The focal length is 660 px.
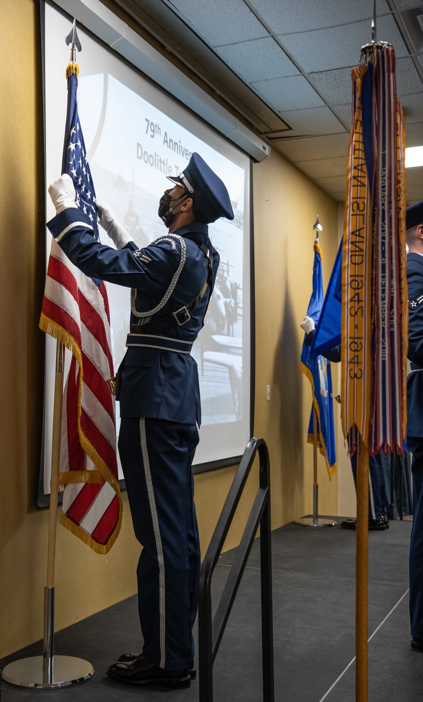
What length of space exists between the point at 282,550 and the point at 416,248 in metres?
2.26

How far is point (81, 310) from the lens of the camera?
2166 mm

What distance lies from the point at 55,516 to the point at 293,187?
3855 millimetres

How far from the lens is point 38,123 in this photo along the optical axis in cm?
241

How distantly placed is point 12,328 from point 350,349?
53.5 inches

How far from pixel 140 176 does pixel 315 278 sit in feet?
7.49

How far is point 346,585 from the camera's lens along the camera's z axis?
321 cm

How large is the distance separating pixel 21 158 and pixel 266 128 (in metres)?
2.62

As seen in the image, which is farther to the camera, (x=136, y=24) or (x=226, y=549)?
(x=226, y=549)

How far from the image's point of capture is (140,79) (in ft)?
9.93

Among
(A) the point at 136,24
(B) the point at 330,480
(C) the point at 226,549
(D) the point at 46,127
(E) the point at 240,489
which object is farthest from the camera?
(B) the point at 330,480

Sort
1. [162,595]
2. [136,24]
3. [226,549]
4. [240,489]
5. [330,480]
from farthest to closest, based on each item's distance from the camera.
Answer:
[330,480]
[226,549]
[136,24]
[162,595]
[240,489]

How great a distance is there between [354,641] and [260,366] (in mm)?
2328

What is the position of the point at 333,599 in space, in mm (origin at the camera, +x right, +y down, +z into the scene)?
(553, 1125, 2973)

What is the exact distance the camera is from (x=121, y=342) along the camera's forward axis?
2.88 metres

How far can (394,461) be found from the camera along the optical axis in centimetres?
578

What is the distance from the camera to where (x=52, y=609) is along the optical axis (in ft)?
6.72

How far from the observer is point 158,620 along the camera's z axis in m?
1.96

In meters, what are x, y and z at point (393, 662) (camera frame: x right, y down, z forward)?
(0.62, 1.06, 2.23)

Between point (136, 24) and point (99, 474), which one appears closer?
point (99, 474)

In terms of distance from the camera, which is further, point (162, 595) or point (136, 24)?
point (136, 24)

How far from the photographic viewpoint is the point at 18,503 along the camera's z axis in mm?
2299

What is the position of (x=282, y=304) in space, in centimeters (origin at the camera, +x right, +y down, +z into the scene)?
(54, -35, 497)
